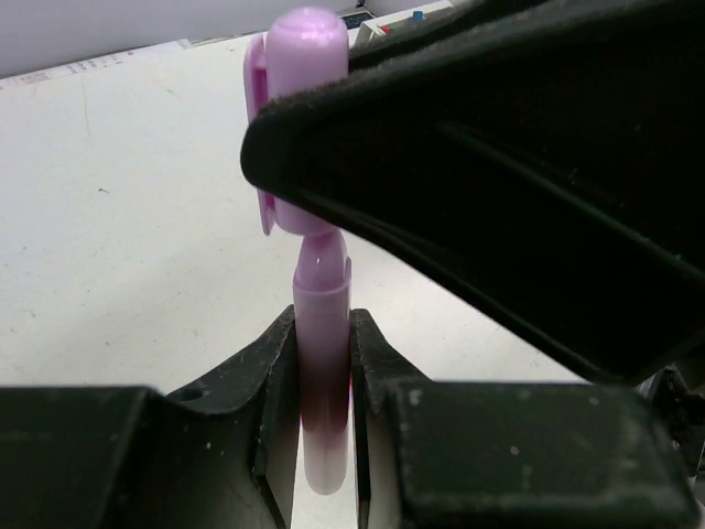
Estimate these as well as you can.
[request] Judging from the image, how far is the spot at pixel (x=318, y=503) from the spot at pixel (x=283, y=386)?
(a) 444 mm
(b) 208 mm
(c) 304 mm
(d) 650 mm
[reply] (c) 304 mm
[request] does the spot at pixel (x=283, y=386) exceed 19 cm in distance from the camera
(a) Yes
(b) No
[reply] (b) No
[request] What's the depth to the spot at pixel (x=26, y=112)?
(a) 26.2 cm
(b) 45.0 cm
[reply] (b) 45.0 cm
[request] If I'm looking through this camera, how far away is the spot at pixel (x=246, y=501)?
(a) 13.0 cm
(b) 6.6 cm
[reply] (b) 6.6 cm
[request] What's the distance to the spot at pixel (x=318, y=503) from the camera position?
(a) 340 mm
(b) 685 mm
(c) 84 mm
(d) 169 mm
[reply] (a) 340 mm
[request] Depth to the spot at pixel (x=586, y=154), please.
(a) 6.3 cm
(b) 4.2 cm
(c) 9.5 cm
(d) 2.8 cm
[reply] (a) 6.3 cm
